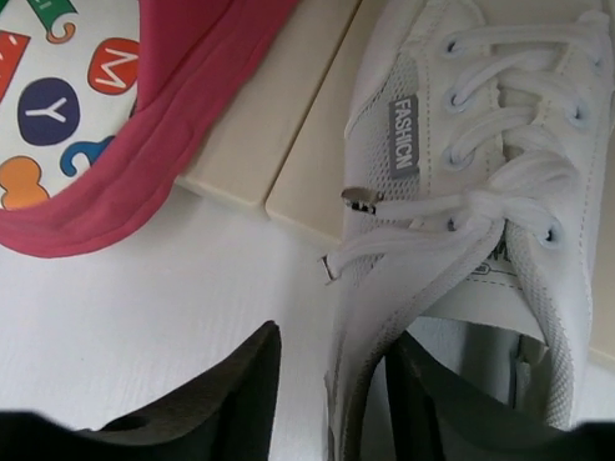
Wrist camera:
After spinning the image a half circle, would the white shoe lie left or right of centre?
[A] left
[B] right
=> A
Suppose a gust pushed the pink flip-flop leftward in the camera's view. Would that bring it nearer to the white shoe side to side?
[A] no
[B] yes
=> A
To spot the pink flip-flop near the end of an edge-to-edge sweep of the photo, should the sweep begin at the left or right edge?
[A] left
[B] right
=> B
